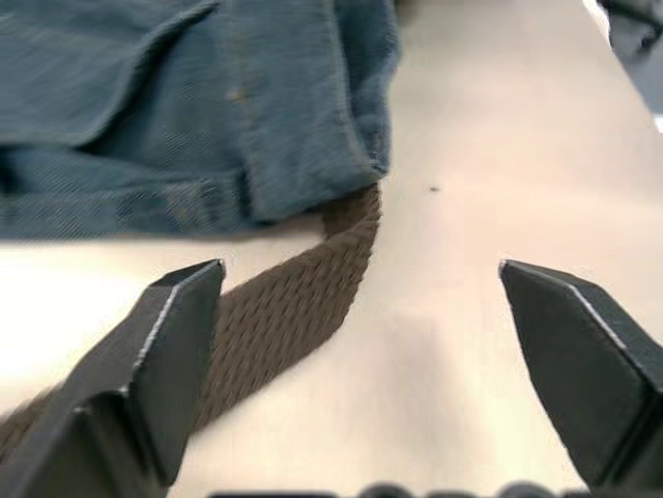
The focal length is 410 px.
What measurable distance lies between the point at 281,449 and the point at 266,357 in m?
0.025

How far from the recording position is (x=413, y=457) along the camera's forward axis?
10.8cm

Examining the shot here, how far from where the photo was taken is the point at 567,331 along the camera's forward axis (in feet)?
0.245

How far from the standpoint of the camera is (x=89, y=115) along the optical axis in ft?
0.587

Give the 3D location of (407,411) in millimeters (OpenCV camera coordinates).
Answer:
(23, 47, 116)

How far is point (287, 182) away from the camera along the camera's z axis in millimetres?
147

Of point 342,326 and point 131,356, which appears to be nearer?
point 131,356

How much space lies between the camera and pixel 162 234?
0.505 feet

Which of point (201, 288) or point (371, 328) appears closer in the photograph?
point (201, 288)

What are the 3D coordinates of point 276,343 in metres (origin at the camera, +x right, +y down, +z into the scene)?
(-0.015, 0.029, 0.121)

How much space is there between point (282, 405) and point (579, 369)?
0.254ft

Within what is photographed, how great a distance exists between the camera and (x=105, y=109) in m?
0.178

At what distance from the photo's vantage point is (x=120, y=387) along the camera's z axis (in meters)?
0.058

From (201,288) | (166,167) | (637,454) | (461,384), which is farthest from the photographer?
(166,167)

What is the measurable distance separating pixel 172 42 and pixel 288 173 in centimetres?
8.4

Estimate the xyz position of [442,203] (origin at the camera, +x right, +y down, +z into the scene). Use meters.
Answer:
(0.045, -0.017, 0.159)

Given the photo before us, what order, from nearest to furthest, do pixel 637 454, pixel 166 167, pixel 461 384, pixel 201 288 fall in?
pixel 637 454 < pixel 201 288 < pixel 461 384 < pixel 166 167

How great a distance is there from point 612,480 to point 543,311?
0.031 meters

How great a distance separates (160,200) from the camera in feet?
0.496

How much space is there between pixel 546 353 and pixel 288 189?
0.098 m

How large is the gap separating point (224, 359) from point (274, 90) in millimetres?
97

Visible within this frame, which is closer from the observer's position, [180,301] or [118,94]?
[180,301]

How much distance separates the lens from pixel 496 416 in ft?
0.375
